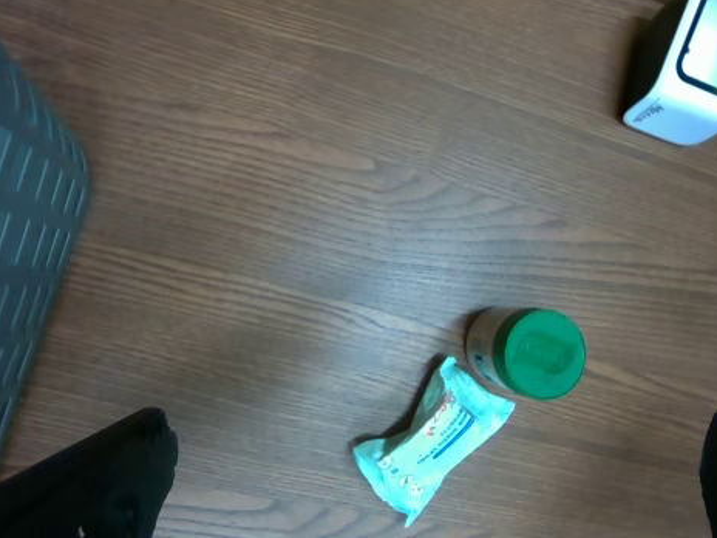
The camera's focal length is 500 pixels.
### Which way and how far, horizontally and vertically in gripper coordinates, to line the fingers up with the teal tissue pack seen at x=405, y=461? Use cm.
left: 1.1 / down: 23.4

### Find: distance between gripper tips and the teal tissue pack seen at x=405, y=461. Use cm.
31.1

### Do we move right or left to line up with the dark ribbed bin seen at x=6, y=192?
left

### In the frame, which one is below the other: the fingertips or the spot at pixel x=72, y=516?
the spot at pixel x=72, y=516

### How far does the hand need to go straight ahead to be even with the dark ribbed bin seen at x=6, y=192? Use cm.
16.9

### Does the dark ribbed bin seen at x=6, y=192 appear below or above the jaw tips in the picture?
above

